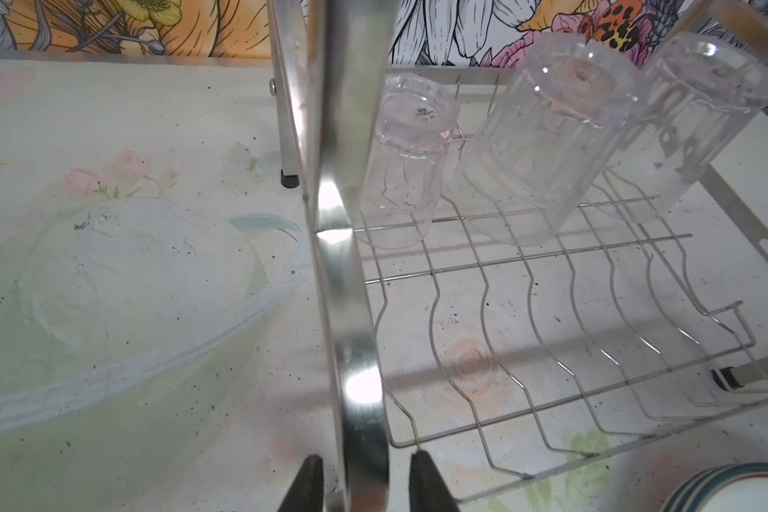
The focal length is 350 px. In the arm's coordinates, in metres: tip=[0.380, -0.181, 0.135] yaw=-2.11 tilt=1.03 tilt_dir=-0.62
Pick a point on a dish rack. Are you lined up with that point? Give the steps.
Dish rack: at (471, 400)
Going straight down, the gripper lands at: (366, 477)
Gap right in the image ≈ 0.088 m
Gap up in the image ≈ 0.050 m
Image right, in the arm's axes = (cos(yaw), sin(yaw)) = (cos(-2.11), sin(-2.11)) = (-0.513, -0.858)
Image up, in the arm's axes = (-sin(yaw), cos(yaw)) = (0.858, -0.513)
Move = gap right × image right + gap up × image up = 0.088 × (-0.513, -0.858) + 0.050 × (0.858, -0.513) = (-0.002, -0.101) m
New position = tip + move = (0.380, -0.181) + (-0.002, -0.101) = (0.378, -0.282) m
Length of the move = √((-0.002)² + (-0.101)²) = 0.101 m
Lined up (within 0.02 m)? 0.101 ≥ 0.02, so no
